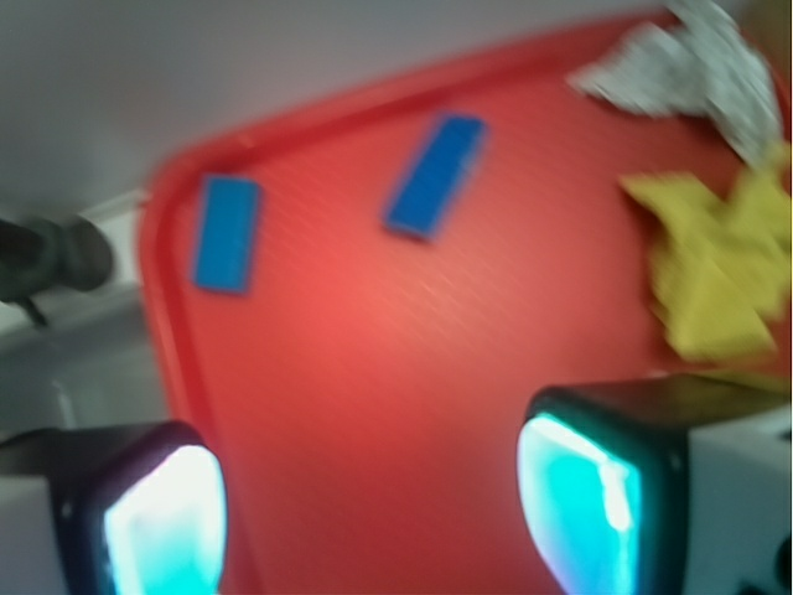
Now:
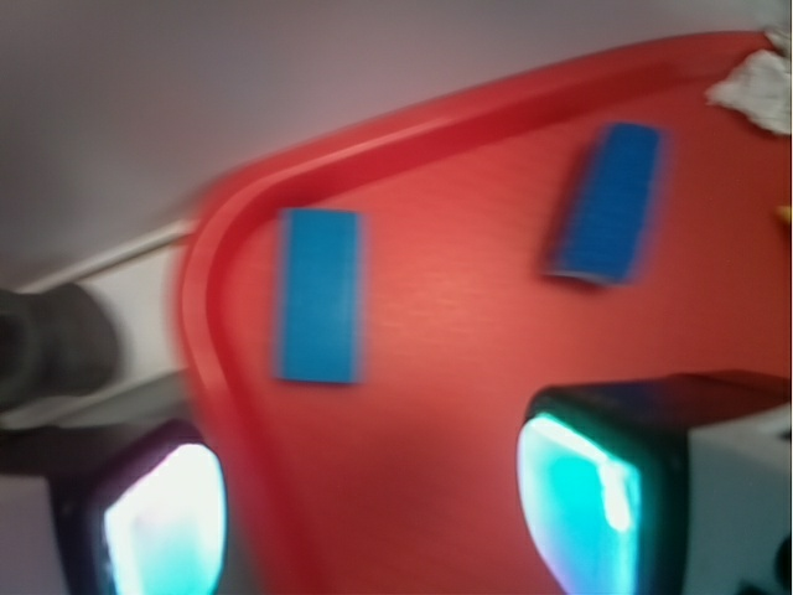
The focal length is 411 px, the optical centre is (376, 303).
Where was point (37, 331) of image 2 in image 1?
[55, 243]
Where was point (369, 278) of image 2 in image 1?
[261, 225]
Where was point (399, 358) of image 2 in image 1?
[275, 278]
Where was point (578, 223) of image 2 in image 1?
[397, 191]
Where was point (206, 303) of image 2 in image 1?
[155, 235]
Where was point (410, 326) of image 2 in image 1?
[285, 258]
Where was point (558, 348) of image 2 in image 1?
[386, 279]
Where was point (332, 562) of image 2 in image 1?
[220, 404]
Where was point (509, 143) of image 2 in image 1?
[370, 134]
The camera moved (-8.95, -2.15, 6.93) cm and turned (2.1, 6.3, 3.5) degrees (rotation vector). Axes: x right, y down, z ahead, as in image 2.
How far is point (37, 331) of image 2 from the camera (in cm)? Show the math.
In image 1: (55, 243)
Lens distortion: too large to triangulate
Depth by eye: about 11.3 cm
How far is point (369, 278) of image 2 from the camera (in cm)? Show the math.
In image 1: (261, 225)
Lens distortion: small
Without the rotation = (261, 225) rotated by (-2.1, -6.3, -3.5) degrees = (207, 247)
Parallax in x = 207 - 369 = -162 px
Pixels from centre = 207 - 376 = -169 px
Depth = (focal length * move right - pixels from centre * move ahead) / parallax = (411 * (-8.95) - (-169) * 6.93) / (-162) = (-3678.45 - (-1171.17)) / (-162) = -2507.28 / (-162) = 15.5 cm
